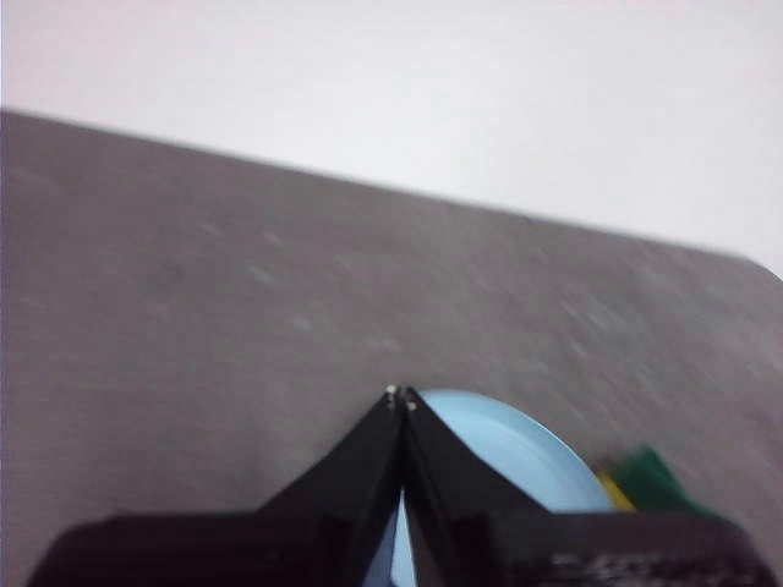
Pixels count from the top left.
**Question:** how far do I still have to push forward to be even with the light-blue plate near (x=514, y=460)
**Answer:** For the fingertips to be even with the light-blue plate near (x=514, y=460), the arm must advance 26.5 cm.

**Question:** The light-blue plate near (x=514, y=460) is the target. How far do I shift sideways and vertically to align?
**Answer:** To center the light-blue plate near (x=514, y=460) on the tool axis, the gripper moves 9.3 cm right and 21.5 cm down.

**Question:** How would the gripper need to translate, in its own coordinates, for its tips to touch the cloth near (x=647, y=475)?
**Answer:** The end effector reaches the cloth near (x=647, y=475) with its fingertips after moving 21.0 cm right, 23.9 cm down and 27.7 cm forward.

